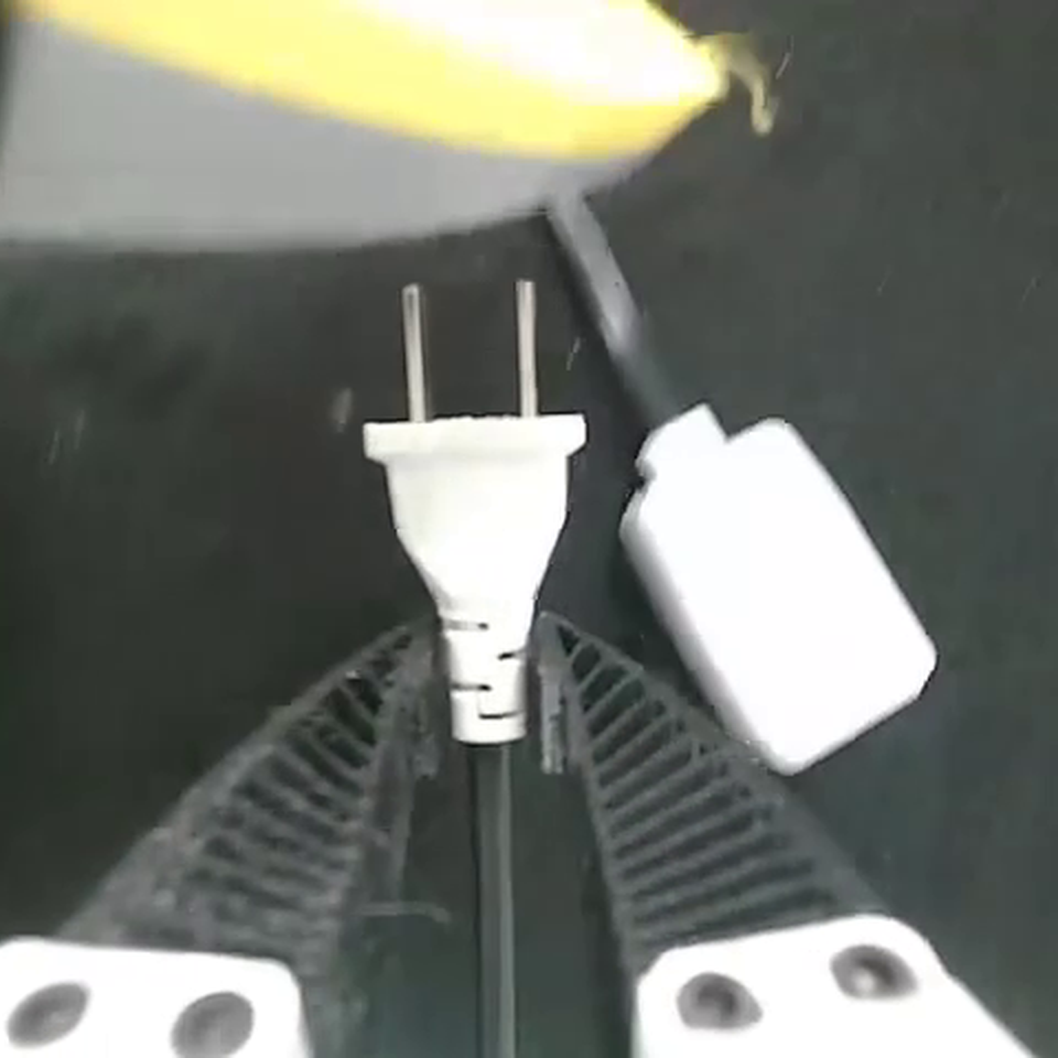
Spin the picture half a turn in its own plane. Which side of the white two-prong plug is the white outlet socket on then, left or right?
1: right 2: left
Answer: 2
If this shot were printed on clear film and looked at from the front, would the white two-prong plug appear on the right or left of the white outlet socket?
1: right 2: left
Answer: 2
